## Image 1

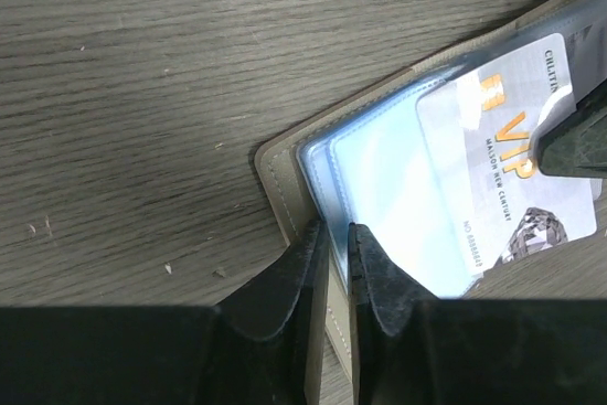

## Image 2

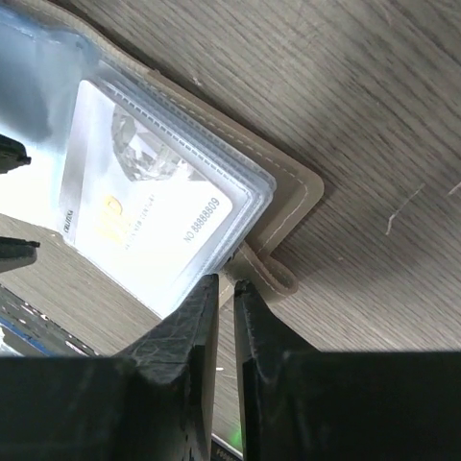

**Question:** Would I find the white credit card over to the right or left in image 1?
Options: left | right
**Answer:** right

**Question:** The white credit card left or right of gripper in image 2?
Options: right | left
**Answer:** left

